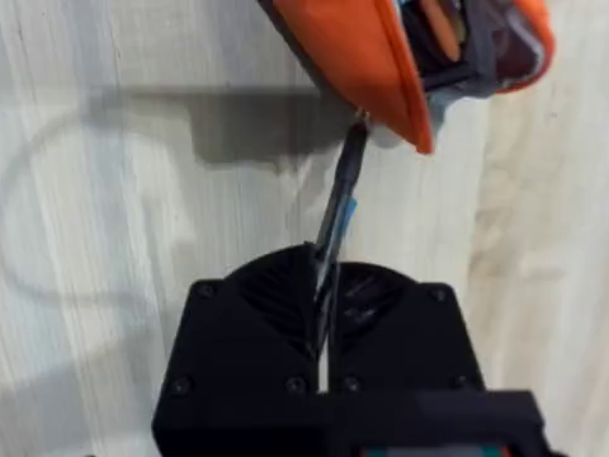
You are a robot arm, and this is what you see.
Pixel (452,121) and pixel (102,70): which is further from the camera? pixel (452,121)
